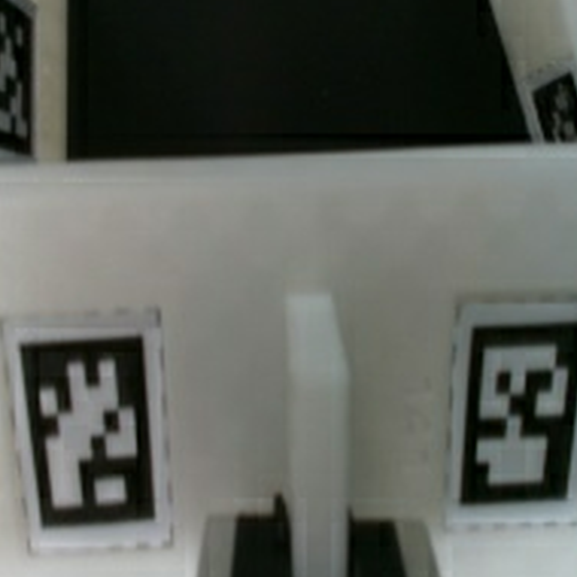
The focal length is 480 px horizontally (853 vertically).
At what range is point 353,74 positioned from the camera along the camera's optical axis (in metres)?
0.147

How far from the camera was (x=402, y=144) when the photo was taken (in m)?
0.149

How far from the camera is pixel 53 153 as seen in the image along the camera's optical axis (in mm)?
136

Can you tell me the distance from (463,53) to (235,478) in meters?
0.109

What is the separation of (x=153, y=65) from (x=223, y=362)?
0.290ft

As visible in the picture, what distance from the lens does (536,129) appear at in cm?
14.3

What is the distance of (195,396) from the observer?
77mm

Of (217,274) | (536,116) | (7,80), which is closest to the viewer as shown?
(217,274)

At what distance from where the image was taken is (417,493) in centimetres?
8.2

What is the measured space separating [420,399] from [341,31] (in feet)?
0.285

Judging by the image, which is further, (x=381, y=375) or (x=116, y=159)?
(x=116, y=159)

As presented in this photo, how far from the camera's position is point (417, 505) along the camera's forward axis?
0.270 ft

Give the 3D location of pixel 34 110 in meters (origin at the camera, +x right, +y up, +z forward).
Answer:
(-0.066, 0.026, 0.126)

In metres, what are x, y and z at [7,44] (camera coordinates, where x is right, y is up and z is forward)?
(-0.065, 0.032, 0.112)

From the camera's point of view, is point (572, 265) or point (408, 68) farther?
point (408, 68)

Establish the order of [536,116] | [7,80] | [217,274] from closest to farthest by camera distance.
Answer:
[217,274] < [7,80] < [536,116]

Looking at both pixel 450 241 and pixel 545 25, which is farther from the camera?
pixel 545 25

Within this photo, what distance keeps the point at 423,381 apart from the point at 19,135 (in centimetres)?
10.1

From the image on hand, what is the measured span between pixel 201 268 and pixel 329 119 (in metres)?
0.083

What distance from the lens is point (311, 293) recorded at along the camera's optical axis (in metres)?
0.076

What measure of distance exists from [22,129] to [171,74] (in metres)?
0.043

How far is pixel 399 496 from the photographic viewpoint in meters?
0.082

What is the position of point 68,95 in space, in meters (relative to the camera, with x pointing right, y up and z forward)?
(-0.066, 0.032, 0.144)
